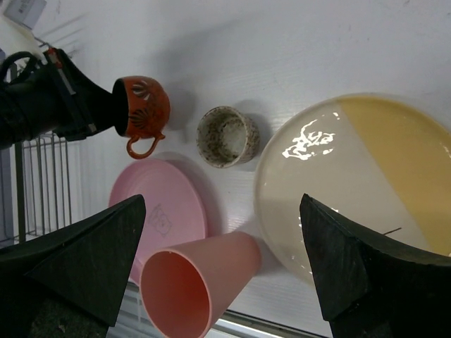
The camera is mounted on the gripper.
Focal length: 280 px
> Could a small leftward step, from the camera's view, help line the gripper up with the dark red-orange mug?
yes
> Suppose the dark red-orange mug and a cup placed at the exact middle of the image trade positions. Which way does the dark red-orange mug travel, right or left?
right
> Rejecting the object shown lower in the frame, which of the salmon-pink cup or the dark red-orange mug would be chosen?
the dark red-orange mug
